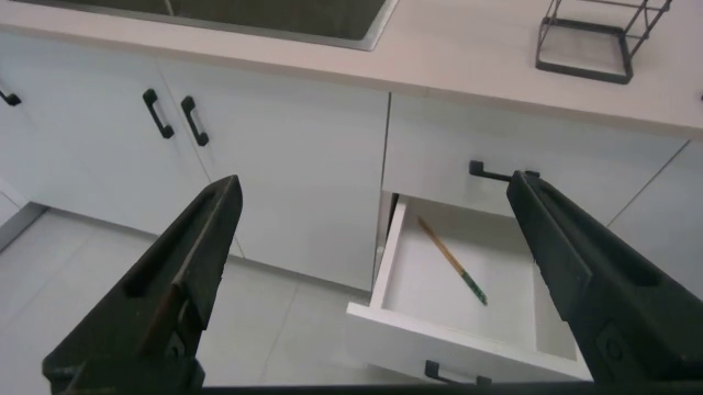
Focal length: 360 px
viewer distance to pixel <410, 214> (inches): 33.3
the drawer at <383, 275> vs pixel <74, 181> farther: pixel <74, 181>
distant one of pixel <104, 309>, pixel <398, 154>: pixel <398, 154>
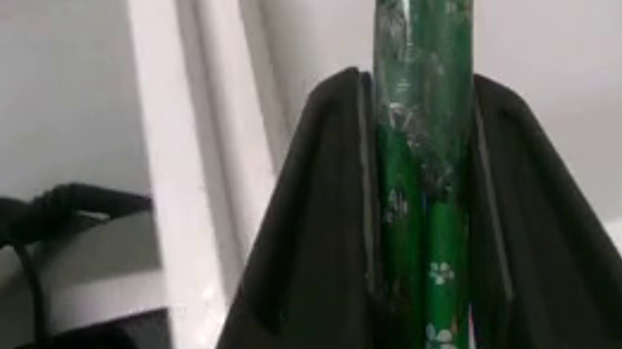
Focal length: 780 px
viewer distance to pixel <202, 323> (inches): 9.3
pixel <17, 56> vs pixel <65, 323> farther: pixel <17, 56>
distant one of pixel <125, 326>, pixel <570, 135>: pixel <125, 326>
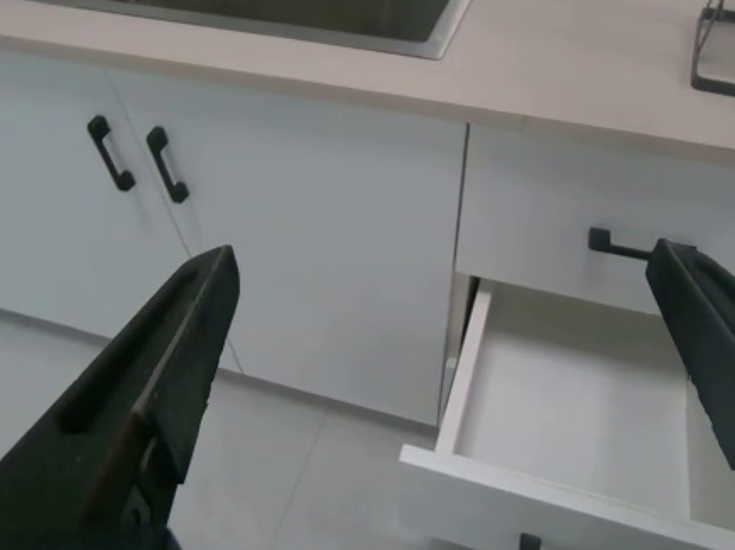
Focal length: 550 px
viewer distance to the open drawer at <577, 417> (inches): 28.4
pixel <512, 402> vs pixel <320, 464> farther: pixel <320, 464>
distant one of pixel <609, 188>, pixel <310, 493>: pixel <310, 493>
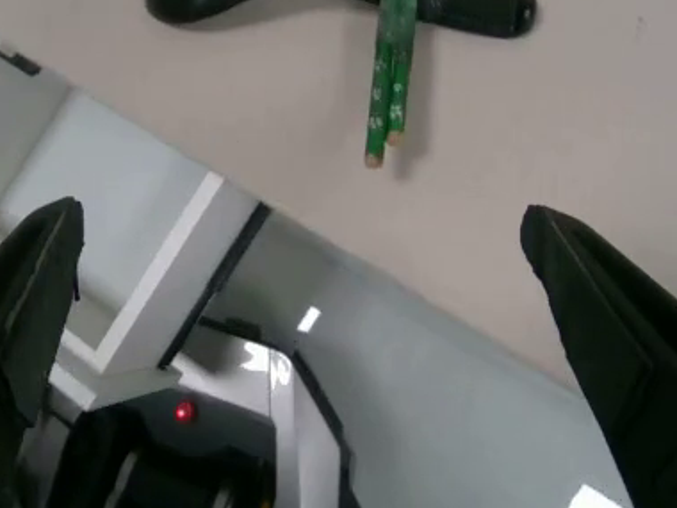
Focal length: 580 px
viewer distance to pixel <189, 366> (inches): 32.1
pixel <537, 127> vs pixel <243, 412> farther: pixel <243, 412>
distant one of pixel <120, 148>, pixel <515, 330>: pixel <120, 148>
